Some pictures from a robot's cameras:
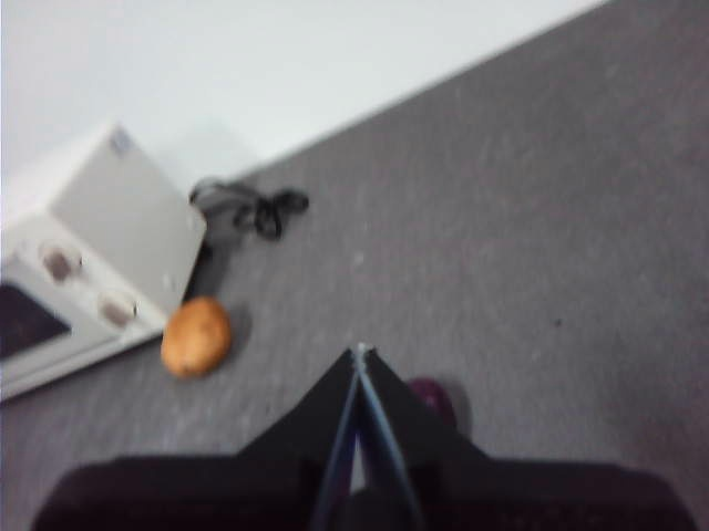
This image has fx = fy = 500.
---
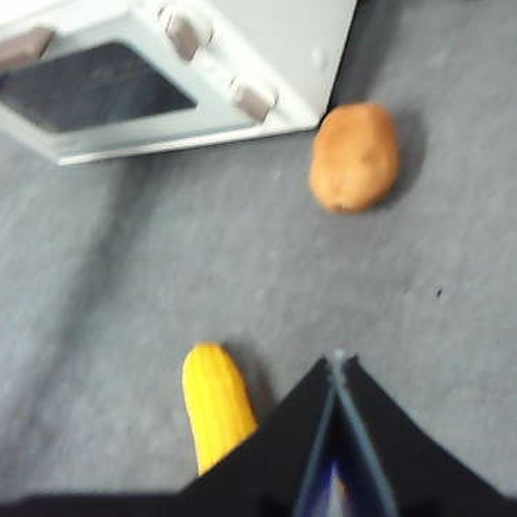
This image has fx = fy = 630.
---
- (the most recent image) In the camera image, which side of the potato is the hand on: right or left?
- left
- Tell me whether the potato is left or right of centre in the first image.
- left
